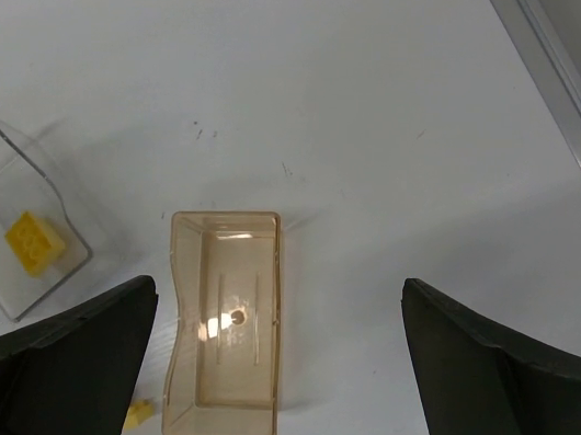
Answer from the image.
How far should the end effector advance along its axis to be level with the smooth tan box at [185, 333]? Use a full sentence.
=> The remaining forward travel before the fingers are even with the smooth tan box at [185, 333] is 0.083m.
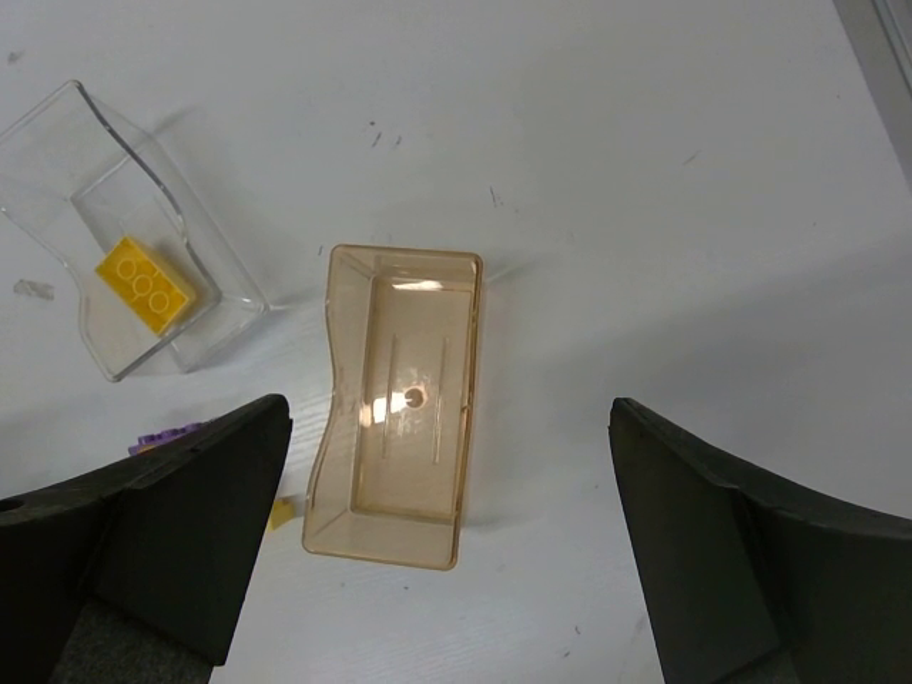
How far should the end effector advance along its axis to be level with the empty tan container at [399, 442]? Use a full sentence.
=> The remaining forward travel before the fingers are even with the empty tan container at [399, 442] is 0.092m.
